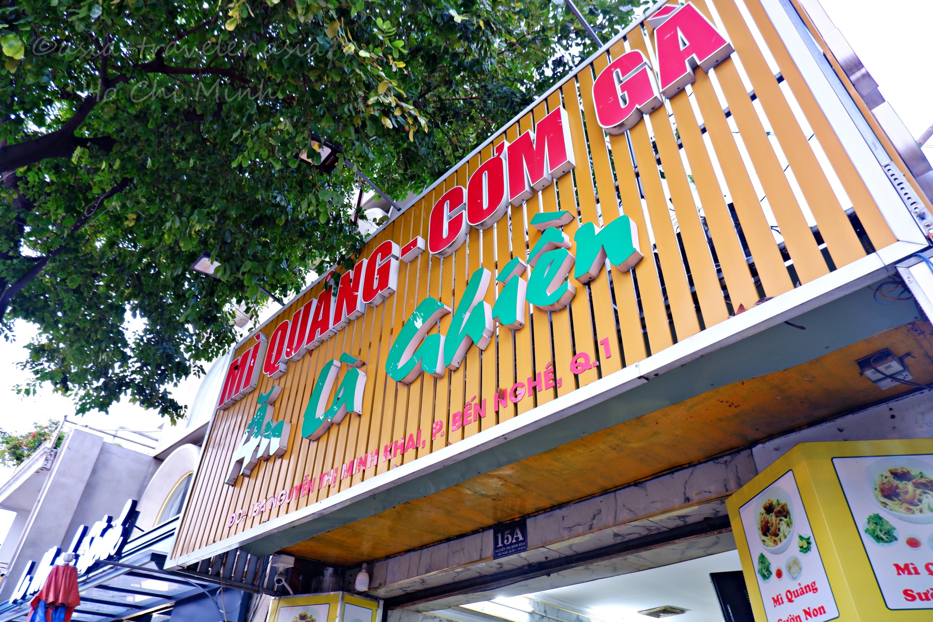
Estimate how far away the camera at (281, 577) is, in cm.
414.0
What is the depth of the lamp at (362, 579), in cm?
404.5
